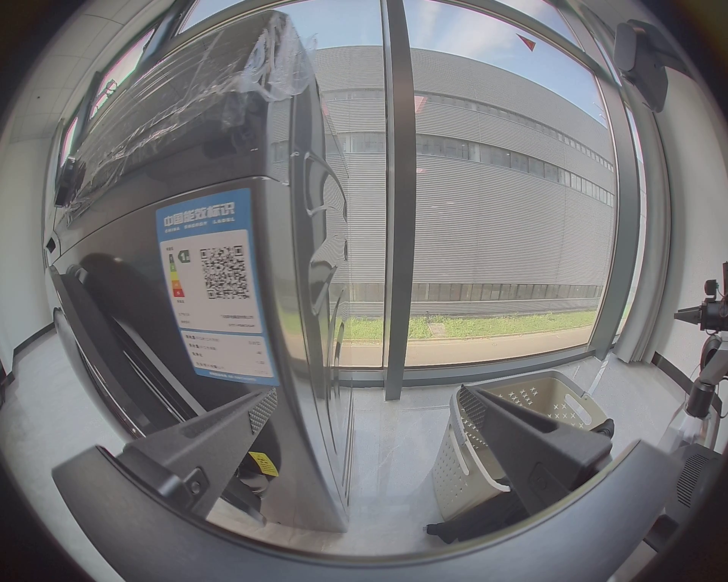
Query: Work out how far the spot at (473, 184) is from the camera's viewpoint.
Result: 25.8 inches
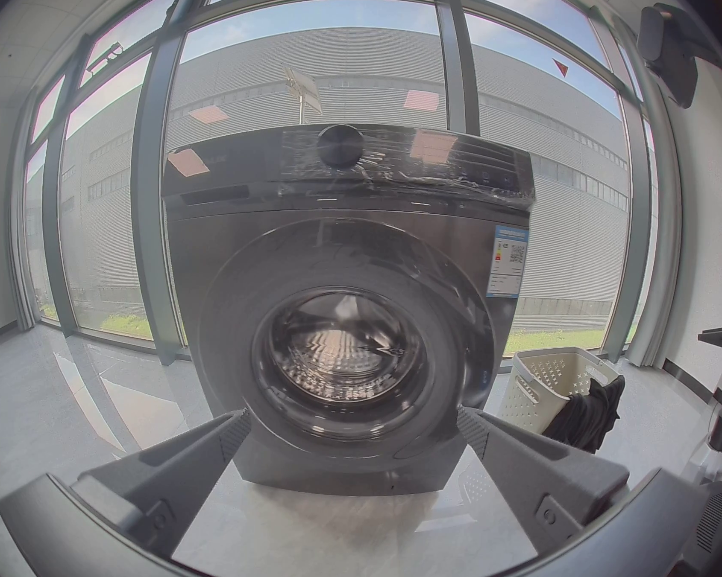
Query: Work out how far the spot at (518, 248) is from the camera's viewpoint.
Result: 11.4 inches
